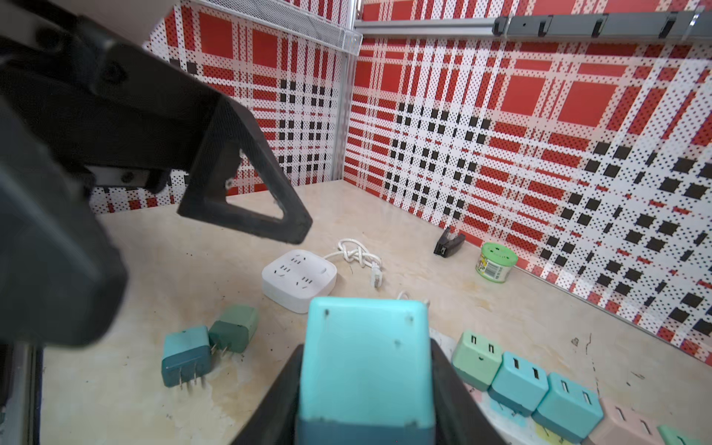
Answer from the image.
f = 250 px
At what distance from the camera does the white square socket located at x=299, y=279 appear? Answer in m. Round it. Somewhere near 0.37 m.
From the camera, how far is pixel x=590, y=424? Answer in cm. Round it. It's 23 cm away.
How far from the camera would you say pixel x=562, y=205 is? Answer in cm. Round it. 55 cm, roughly.
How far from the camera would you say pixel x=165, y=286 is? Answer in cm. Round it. Roughly 36 cm from the viewpoint.
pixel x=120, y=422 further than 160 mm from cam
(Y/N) Y
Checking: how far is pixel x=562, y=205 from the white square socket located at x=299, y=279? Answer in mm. Approximately 581 mm.
